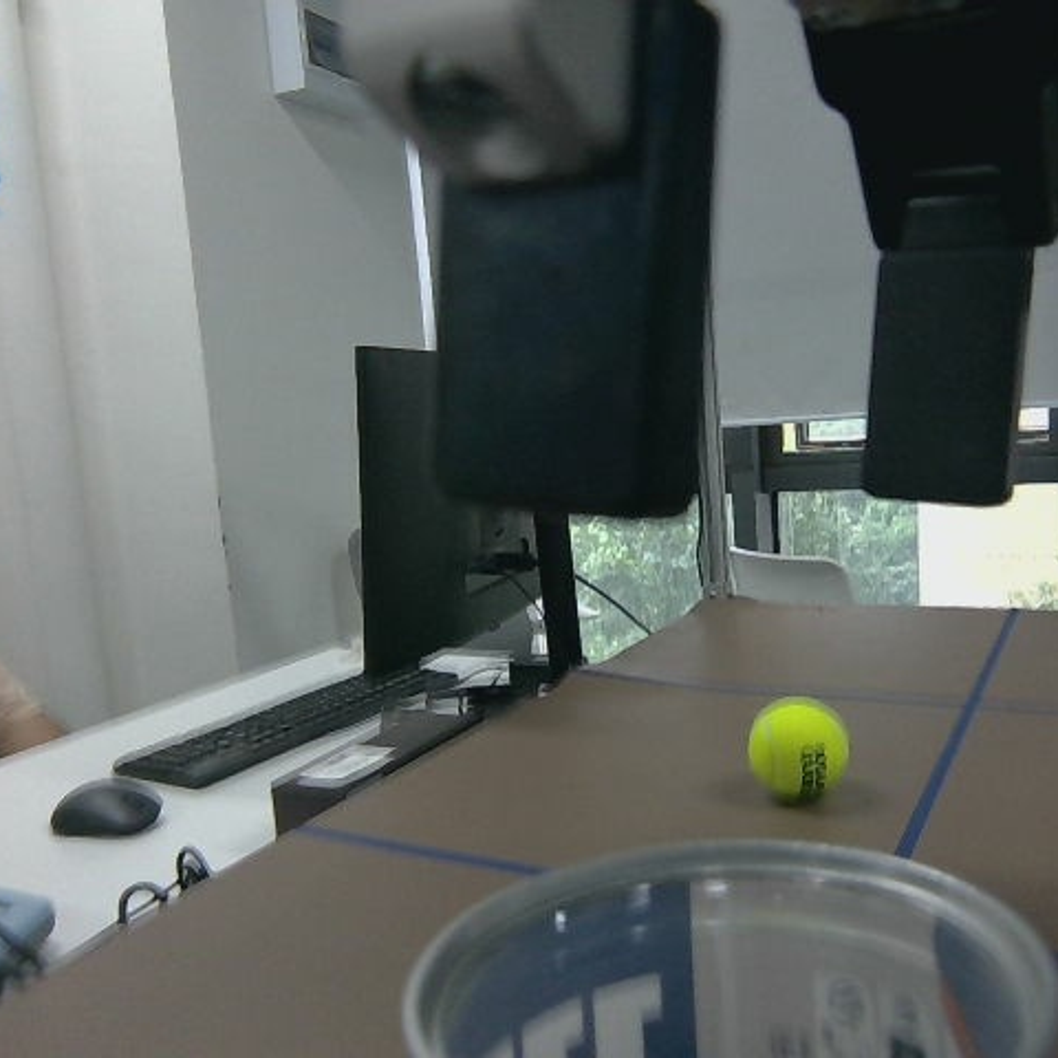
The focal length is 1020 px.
Does the yellow tennis ball span more than 4 centimeters in width? Format: JSON
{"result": true}
As the frame is displayed, does the monitor sit down or up from the yellow tennis ball? Format: JSON
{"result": "up"}
The yellow tennis ball stays put; if you carried the monitor there, would you move it right or left across the image? Format: JSON
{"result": "right"}
Relative to the monitor, is the yellow tennis ball closer to or farther from the camera? Format: JSON
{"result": "closer"}
